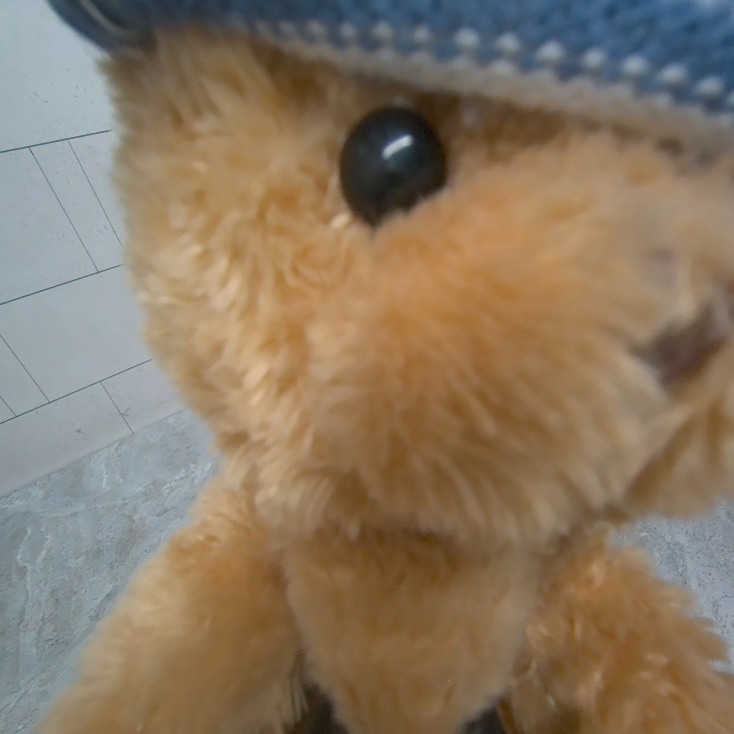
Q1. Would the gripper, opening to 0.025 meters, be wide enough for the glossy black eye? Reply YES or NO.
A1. YES

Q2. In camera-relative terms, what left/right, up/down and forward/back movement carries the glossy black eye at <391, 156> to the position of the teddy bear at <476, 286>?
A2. 0.010 meters right; 0.016 meters down; 0.004 meters back

